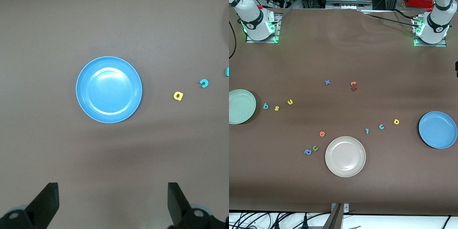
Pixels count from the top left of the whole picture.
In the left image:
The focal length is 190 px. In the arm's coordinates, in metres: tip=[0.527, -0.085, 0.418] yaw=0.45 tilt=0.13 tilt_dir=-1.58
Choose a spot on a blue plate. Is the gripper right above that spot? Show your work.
Blue plate: pixel (108, 89)
Going straight down, the gripper lands at: (129, 109)
Gap right in the picture ≈ -0.063 m
Gap up in the picture ≈ 0.060 m
Picture right, in the arm's axes = (cos(yaw), sin(yaw)) = (cos(0.45), sin(0.45)) = (0.900, 0.435)
Picture up, in the arm's axes = (-sin(yaw), cos(yaw)) = (-0.435, 0.900)
Move = gap right × picture right + gap up × picture up = -0.063 × (0.900, 0.435) + 0.060 × (-0.435, 0.900) = (-0.083, 0.027) m
New position = tip + move = (0.527, -0.085) + (-0.083, 0.027) = (0.444, -0.058) m
Length of the move = √((-0.083)² + 0.027²) = 0.087 m
Lined up (within 0.02 m)? 0.087 ≥ 0.02, so no
